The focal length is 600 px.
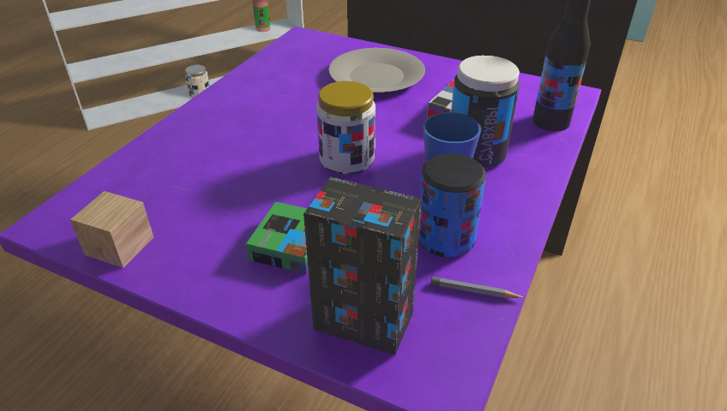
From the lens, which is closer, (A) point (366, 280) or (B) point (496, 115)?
(A) point (366, 280)

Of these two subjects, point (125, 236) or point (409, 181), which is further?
point (409, 181)

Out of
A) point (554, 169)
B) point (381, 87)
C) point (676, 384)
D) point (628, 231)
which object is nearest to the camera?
point (554, 169)

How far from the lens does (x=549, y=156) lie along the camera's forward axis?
0.901 m

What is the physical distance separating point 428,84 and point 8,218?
139.3 cm

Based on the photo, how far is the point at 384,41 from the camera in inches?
59.33

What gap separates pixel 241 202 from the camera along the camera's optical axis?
81.7 centimetres

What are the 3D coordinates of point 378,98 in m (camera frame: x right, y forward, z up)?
(0.026, 1.038, 0.188)

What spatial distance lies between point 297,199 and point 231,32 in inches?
67.87

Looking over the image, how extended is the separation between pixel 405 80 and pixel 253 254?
49.9 cm

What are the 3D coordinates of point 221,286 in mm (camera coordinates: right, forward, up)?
(-166, 697, -95)

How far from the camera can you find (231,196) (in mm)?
827

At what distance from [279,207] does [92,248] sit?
0.757 ft

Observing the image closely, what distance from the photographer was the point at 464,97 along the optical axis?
2.660ft

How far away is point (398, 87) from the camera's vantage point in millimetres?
1036

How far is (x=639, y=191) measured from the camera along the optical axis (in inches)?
73.82

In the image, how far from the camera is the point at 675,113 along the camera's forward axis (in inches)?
88.15
